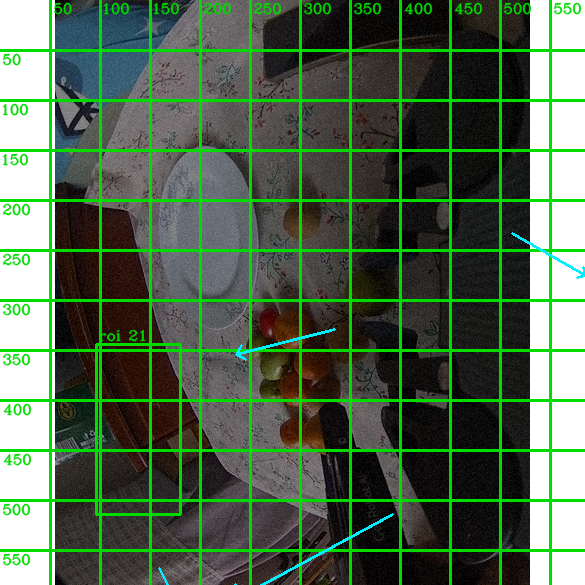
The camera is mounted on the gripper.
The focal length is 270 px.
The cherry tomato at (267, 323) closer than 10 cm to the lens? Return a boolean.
False

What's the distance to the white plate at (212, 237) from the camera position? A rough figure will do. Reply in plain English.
Looking through the camera, the white plate at (212, 237) is about 28 cm away.

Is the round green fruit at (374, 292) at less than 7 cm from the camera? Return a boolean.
False

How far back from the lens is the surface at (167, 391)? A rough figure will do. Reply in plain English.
The range from the camera to the surface at (167, 391) is 43 cm.

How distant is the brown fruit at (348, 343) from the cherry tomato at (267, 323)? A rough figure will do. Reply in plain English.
Taking depth into account, the cherry tomato at (267, 323) and the brown fruit at (348, 343) are 8 cm apart.

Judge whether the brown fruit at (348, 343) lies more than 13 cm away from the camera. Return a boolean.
True

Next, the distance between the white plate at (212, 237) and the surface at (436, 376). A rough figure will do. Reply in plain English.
From the white plate at (212, 237) to the surface at (436, 376) it is 27 cm.

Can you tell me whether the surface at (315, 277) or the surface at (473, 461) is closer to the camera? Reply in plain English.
Between the surface at (315, 277) and the surface at (473, 461), the one closer to the camera is the surface at (473, 461).

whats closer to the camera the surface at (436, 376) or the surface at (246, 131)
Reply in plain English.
When the surface at (436, 376) and the surface at (246, 131) are compared by distance to the camera, the closer is the surface at (436, 376).

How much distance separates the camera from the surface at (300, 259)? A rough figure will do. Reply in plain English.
The surface at (300, 259) is at a depth of 22 cm.

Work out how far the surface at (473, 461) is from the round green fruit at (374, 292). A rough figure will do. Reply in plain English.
Going straight from the surface at (473, 461) to the round green fruit at (374, 292) covers 10 cm.

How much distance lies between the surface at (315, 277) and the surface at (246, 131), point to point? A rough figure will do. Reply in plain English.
The surface at (315, 277) and the surface at (246, 131) are 15 cm apart.

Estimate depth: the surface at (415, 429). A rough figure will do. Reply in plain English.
The surface at (415, 429) appears at a camera distance of 6 cm.

